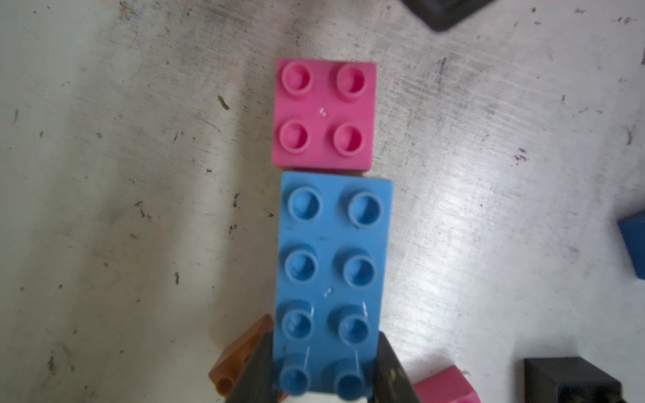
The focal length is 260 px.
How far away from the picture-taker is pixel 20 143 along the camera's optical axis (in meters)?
0.138

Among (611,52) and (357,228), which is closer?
(357,228)

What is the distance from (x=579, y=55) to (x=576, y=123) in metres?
0.034

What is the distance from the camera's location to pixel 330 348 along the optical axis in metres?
0.080

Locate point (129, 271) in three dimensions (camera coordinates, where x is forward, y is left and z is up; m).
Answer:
(0.139, 0.105, -0.035)

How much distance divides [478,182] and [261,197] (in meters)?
0.116

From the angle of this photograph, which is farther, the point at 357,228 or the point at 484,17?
the point at 484,17

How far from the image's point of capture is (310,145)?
83 mm

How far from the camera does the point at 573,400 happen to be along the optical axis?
11.7 cm

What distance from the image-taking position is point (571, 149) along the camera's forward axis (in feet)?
0.446

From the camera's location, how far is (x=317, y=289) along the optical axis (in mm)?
79

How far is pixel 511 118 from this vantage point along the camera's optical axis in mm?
136

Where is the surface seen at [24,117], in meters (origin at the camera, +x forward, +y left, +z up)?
(0.138, 0.161, 0.043)

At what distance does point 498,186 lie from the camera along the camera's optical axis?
0.448 ft

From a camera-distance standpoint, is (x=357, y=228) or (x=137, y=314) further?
(x=137, y=314)

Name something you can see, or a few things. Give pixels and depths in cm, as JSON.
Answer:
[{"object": "long blue brick", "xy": [330, 281], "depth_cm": 7.9}]

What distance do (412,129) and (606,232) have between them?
116mm

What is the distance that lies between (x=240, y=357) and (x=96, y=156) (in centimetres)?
12.5
